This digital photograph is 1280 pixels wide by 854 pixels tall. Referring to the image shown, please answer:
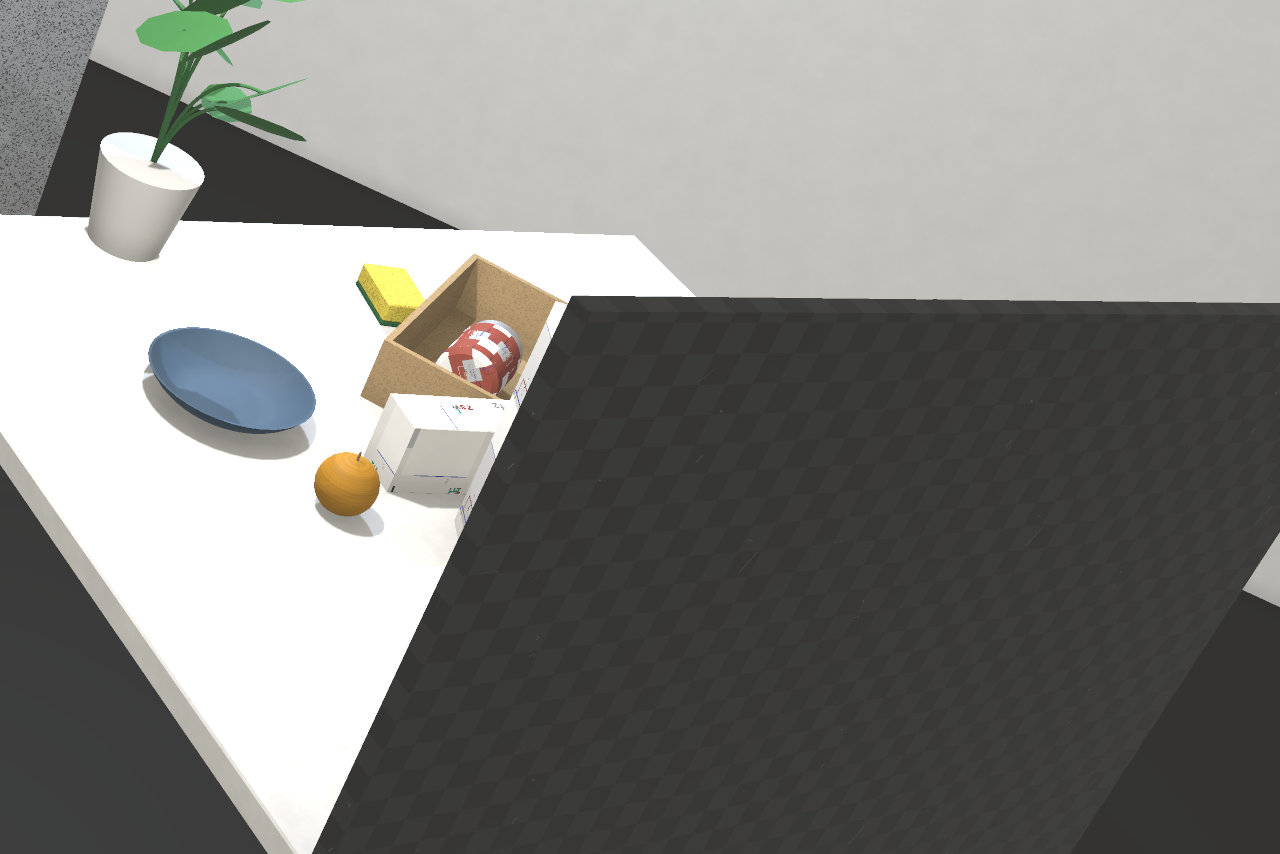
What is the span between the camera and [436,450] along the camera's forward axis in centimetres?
261.3

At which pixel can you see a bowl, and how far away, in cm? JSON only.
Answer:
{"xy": [231, 380], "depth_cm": 266.6}

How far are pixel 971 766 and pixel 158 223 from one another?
1051mm

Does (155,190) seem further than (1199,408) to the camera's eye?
Yes

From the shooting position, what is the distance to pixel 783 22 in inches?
195.90

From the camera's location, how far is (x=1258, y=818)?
4.59m

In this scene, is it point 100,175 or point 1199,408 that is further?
point 100,175

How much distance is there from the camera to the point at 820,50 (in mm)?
4990

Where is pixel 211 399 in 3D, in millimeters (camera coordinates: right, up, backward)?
(-442, 28, -2618)

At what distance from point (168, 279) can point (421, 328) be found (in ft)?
0.94

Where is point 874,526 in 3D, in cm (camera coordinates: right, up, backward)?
(20.5, -8.7, -221.6)

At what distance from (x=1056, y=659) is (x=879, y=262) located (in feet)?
8.66

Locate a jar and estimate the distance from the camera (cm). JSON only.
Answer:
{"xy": [485, 355], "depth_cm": 278.4}

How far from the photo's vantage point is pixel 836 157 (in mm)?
5081

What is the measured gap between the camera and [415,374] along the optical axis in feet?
8.96

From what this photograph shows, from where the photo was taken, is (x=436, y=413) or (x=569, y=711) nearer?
(x=569, y=711)

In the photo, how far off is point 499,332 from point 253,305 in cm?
27.5

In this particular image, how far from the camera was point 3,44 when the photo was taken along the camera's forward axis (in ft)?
12.33

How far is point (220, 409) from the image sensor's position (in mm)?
2609
